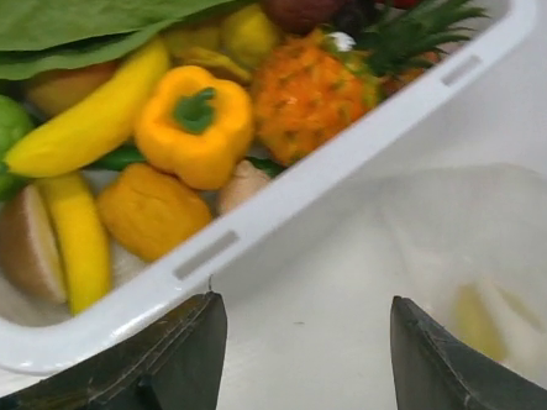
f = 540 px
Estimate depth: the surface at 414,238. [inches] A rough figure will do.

18 inches

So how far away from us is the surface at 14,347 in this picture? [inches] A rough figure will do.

10 inches

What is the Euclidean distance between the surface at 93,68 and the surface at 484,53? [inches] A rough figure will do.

10 inches

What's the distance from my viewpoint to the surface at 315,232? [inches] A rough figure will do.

18 inches

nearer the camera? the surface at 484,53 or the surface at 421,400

the surface at 421,400

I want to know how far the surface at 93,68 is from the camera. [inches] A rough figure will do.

15 inches

